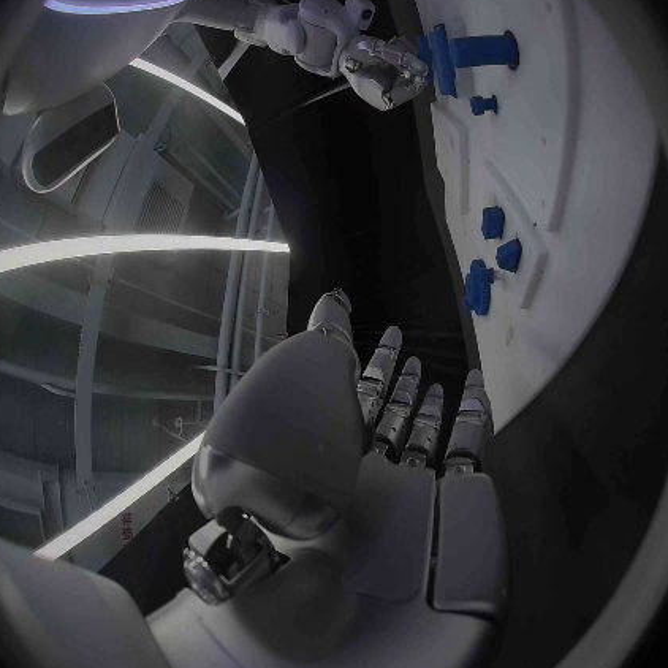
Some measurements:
<question>What is the distance between the camera and point column 303, row 155 in m? Return JSON.</question>
<answer>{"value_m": 1.26}</answer>
<question>camera to point column 219, row 146 distance pls
Answer in m. Return JSON.</question>
<answer>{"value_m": 2.25}</answer>
<question>what's the gap in depth from point column 474, row 341 to point column 179, row 398
Answer in m. Return JSON.</question>
<answer>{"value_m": 1.64}</answer>
<question>How far back from the lens is point column 298, row 157 in m? Return JSON.</question>
<answer>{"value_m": 1.28}</answer>
<question>Determine the distance from point column 298, row 157 to point column 208, row 181. Answer in m. Return JSON.</question>
<answer>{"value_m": 1.76}</answer>
<question>Compute the depth of point column 208, row 181 in camera coordinates. Answer in m. Return JSON.</question>
<answer>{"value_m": 2.19}</answer>
